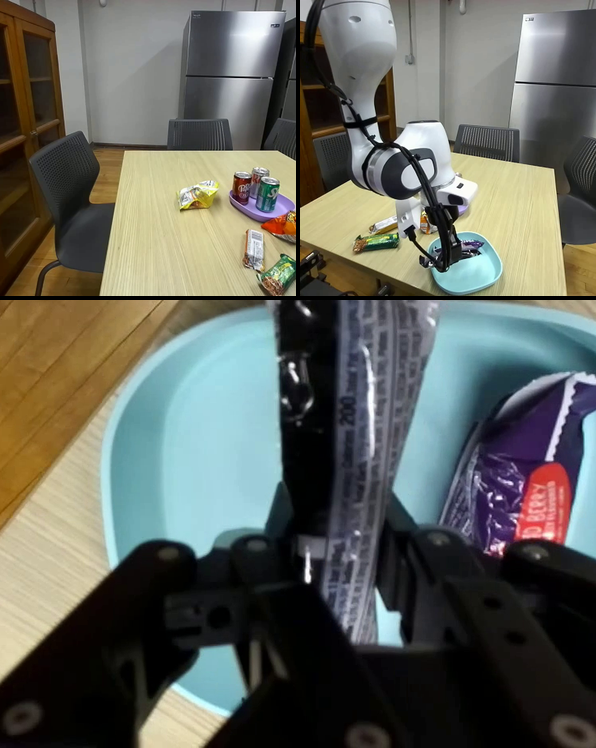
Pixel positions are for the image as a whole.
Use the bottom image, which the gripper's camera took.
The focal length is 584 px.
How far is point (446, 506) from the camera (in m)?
0.212
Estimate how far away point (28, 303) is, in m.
0.974
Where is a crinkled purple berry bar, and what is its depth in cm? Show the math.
Location: (523, 480)
Endpoints: (475, 428), (576, 478)
Size in the image = sqrt((576 - 475)^2 + (478 - 428)^2) = 113 px
True size ≈ 3.5 cm
Distance = focal length * true size / size in the image = 584 * 3.5 / 113 = 18.1 cm
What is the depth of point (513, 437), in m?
0.183
